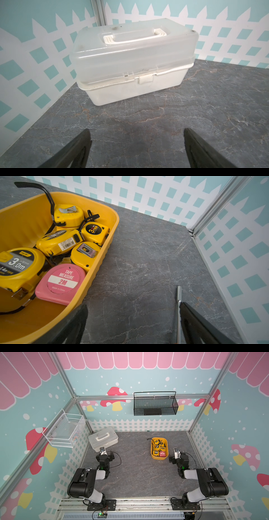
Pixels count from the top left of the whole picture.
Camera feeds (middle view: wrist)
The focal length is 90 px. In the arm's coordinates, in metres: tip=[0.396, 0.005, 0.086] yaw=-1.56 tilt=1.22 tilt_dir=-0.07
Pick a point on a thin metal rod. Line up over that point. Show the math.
Thin metal rod: pixel (178, 296)
Where the gripper would land: (121, 326)
Offset right in the image ≈ 0.117 m
Offset up in the image ≈ 0.054 m
Image right, in the arm's axes = (cos(yaw), sin(yaw)) = (cos(-1.56), sin(-1.56)) = (0.011, -1.000)
Image up, in the arm's axes = (-sin(yaw), cos(yaw)) = (1.000, 0.011)
Move = offset right × image right + offset up × image up = 0.117 × (0.011, -1.000) + 0.054 × (1.000, 0.011) = (0.055, -0.116) m
Goal = tip + move = (0.396, 0.005) + (0.055, -0.116) = (0.451, -0.111) m
Distance to move = √(0.055² + (-0.116)²) = 0.128 m
Lined up before the move (within 0.02 m)? 0.128 ≥ 0.02, so no
